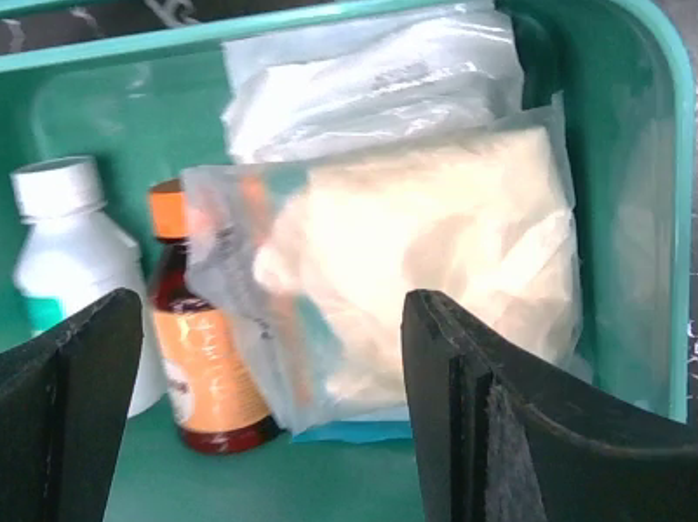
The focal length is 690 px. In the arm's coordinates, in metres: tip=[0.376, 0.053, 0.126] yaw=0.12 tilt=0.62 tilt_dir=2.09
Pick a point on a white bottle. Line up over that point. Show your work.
White bottle: at (75, 254)
Where the gripper would land: (320, 233)
Offset right in the image ≈ -0.092 m
Offset up in the image ≈ -0.023 m
Image right, in the arm's axes = (cos(yaw), sin(yaw)) = (cos(0.12), sin(0.12)) = (0.993, 0.120)
Image up, in the arm's axes = (-sin(yaw), cos(yaw)) = (-0.120, 0.993)
Move = offset right × image right + offset up × image up = -0.092 × (0.993, 0.120) + (-0.023) × (-0.120, 0.993) = (-0.089, -0.034) m
New position = tip + move = (0.376, 0.053) + (-0.089, -0.034) = (0.287, 0.019) m
Distance to move = √((-0.089)² + (-0.034)²) = 0.095 m
Lined up already (within 0.02 m)? 0.095 ≥ 0.02, so no
